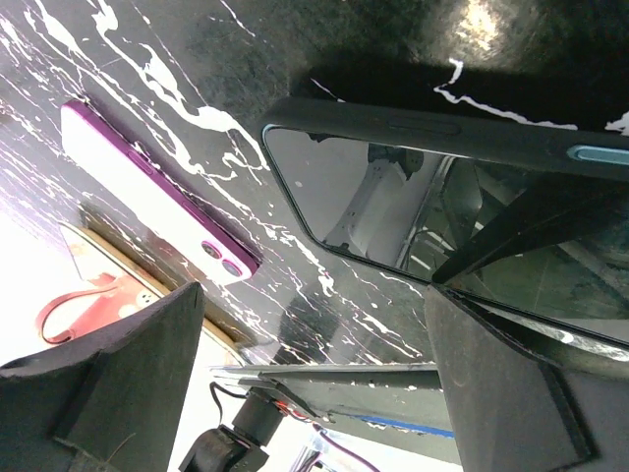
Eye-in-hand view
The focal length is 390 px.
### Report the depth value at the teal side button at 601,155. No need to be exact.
0.07 metres

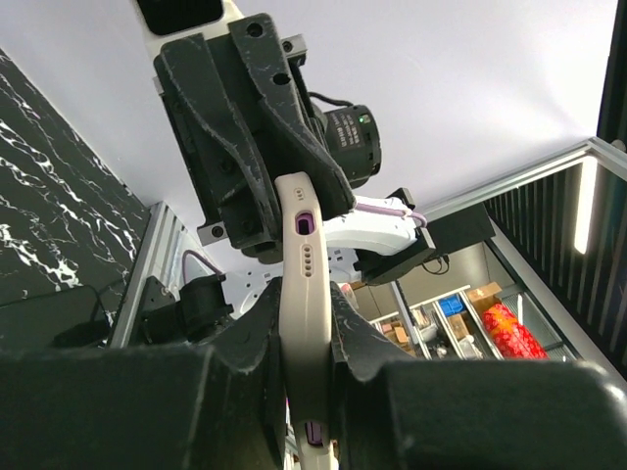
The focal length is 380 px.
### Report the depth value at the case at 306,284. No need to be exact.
0.10 metres

